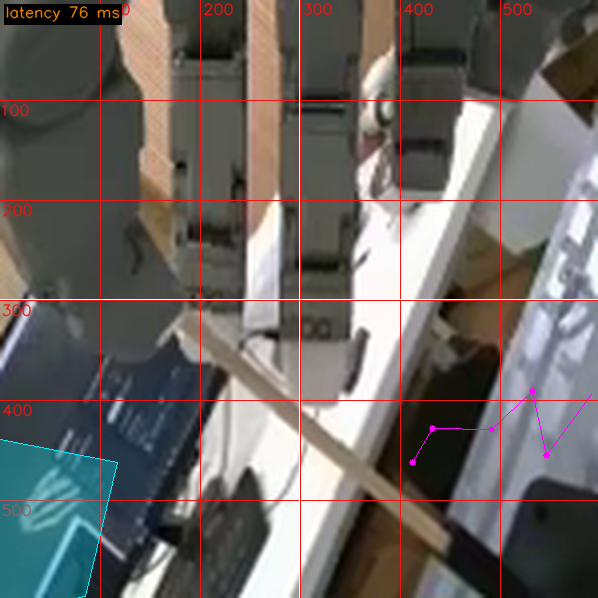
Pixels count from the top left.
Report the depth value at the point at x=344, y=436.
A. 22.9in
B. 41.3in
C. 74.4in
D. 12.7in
A. 22.9in

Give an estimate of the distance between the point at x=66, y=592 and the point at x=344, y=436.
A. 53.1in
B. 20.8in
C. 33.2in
B. 20.8in

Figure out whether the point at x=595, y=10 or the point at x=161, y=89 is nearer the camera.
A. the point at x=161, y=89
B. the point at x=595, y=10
B. the point at x=595, y=10

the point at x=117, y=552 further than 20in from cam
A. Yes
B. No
A. Yes

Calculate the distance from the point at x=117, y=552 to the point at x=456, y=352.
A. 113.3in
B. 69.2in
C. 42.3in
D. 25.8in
D. 25.8in

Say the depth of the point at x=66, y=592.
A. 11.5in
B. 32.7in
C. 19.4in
B. 32.7in

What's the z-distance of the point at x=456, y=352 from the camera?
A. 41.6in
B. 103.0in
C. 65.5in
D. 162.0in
A. 41.6in

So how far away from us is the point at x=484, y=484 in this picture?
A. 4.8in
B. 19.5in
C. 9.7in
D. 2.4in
C. 9.7in

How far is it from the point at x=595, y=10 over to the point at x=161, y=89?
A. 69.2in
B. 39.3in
A. 69.2in

